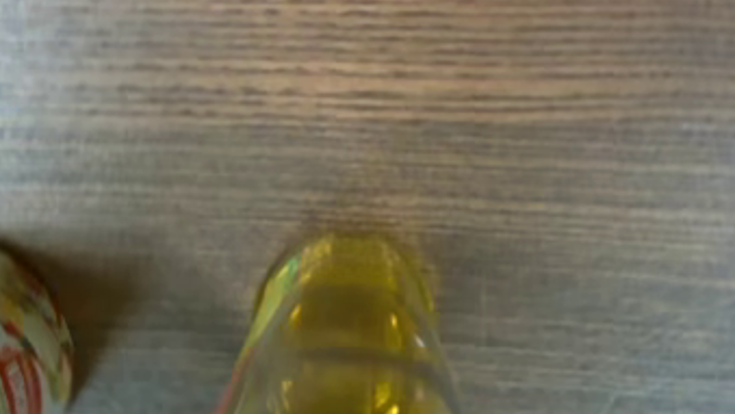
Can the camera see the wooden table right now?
yes

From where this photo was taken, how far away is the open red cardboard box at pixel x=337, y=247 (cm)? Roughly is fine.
I don't see the open red cardboard box anywhere in the frame.

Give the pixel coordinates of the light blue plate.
I don't see the light blue plate anywhere in the frame.

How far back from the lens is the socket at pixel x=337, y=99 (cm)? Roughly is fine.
There isn't a socket in this view.

